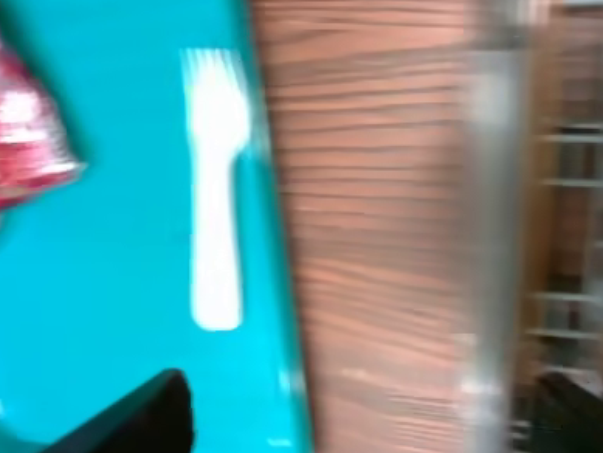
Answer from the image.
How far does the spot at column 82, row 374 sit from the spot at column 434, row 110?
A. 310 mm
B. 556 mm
A.
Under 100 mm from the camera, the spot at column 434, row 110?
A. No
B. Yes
A.
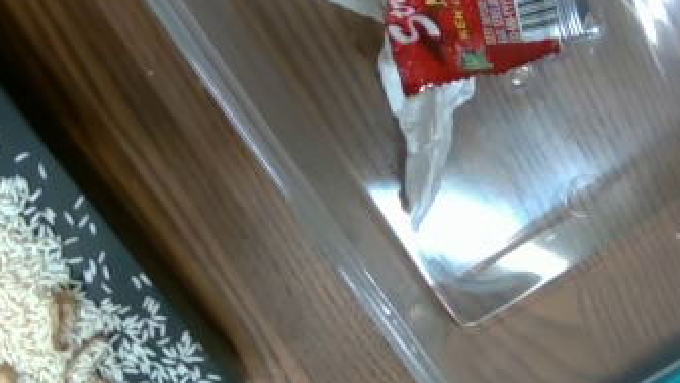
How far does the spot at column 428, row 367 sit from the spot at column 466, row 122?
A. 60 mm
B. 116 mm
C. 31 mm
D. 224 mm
B.
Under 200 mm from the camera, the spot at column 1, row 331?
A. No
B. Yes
A.
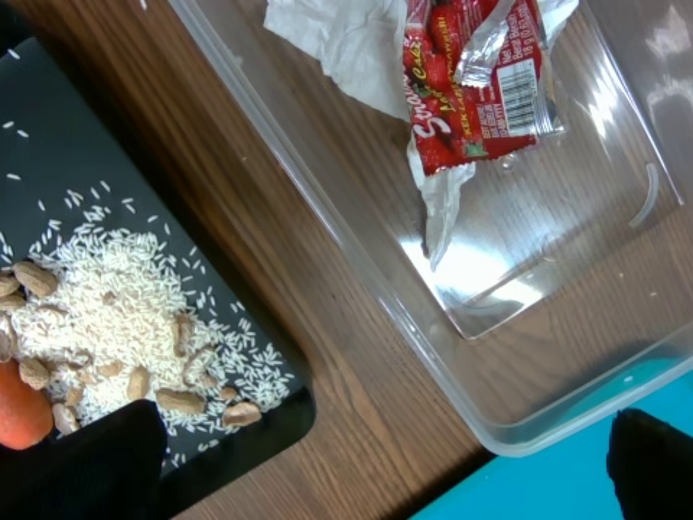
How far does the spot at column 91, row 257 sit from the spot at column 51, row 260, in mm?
23 mm.
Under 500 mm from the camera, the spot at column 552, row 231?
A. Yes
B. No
A.
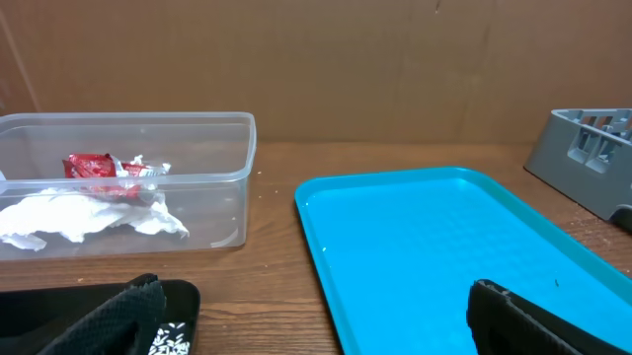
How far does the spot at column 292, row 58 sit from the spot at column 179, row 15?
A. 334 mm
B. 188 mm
B.
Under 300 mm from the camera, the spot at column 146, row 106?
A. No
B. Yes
A.
